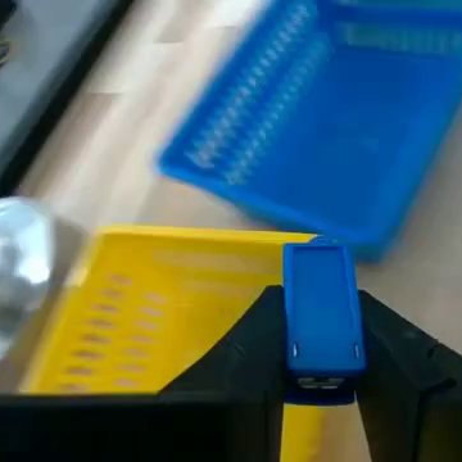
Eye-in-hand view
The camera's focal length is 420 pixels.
1. If I drew a straight line from the blue tray at column 340, row 116 to the small blue stapler at column 322, row 308, how long would it be?
A: 35.1 cm B: 17.4 cm
B
2. Longest visible extent of the small blue stapler?
A: 3.7 cm B: 1.4 cm C: 2.2 cm
A
3. How much distance separates the camera from the small blue stapler?
A: 21.3 cm B: 33.2 cm C: 13.7 cm D: 8.8 cm
D
4. open gripper how much for the small blue stapler?
A: 2.9 cm B: 1.6 cm
B
5. Need the closer of the blue tray at column 340, row 116 and the yellow tray at column 161, row 308 to the camera.
A: the yellow tray B: the blue tray
A
